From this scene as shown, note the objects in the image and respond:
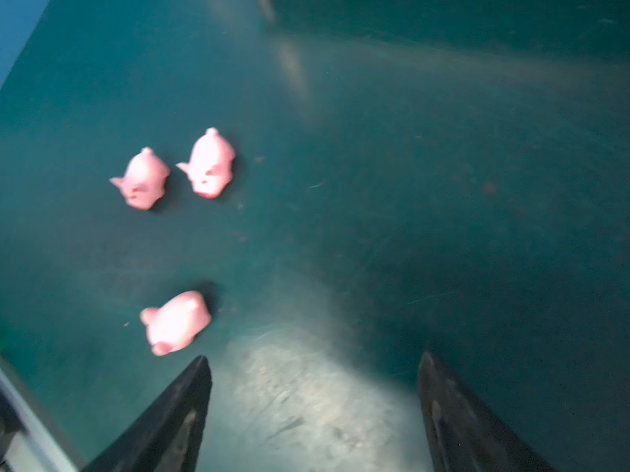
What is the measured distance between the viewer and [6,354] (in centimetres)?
26.4

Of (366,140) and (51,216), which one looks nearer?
(366,140)

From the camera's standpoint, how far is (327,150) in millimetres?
202

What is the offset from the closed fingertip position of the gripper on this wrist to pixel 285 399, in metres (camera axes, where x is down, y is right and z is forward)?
(0.055, -0.016, 0.081)

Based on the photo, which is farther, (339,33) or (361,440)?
(339,33)

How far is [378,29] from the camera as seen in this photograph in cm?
20.8

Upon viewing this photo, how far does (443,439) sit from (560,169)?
6.13 inches

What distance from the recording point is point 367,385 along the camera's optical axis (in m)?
0.166

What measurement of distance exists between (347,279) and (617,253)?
0.466 feet

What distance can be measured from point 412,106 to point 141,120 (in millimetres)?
274

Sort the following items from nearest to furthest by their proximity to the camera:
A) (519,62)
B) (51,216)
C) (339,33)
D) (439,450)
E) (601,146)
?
(439,450) → (601,146) → (519,62) → (339,33) → (51,216)

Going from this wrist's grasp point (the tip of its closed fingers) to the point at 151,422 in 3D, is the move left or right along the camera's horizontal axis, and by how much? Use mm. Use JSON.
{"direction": "left", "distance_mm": 38}

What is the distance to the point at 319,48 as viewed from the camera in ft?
0.729

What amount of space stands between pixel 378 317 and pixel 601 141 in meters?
0.158

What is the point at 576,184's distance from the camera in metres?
0.152

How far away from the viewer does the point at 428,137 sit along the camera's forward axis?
0.593ft

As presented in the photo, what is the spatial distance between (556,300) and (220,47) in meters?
0.333

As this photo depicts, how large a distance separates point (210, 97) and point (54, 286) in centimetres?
23.8

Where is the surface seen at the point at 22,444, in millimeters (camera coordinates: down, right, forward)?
(167, -251, 233)

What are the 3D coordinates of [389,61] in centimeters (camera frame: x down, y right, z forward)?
(-12.8, 5.8, 20.0)

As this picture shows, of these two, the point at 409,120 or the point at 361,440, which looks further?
the point at 409,120

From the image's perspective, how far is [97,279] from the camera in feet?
0.814

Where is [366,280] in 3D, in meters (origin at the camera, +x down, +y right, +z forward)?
(0.026, 0.034, 0.177)

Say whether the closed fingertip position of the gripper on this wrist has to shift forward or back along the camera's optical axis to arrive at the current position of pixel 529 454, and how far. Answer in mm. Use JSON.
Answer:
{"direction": "back", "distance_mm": 36}

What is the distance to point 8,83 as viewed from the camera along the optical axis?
0.384m

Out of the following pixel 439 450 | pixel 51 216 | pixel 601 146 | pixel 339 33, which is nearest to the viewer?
pixel 439 450

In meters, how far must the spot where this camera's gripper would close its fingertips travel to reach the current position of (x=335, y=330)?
0.082
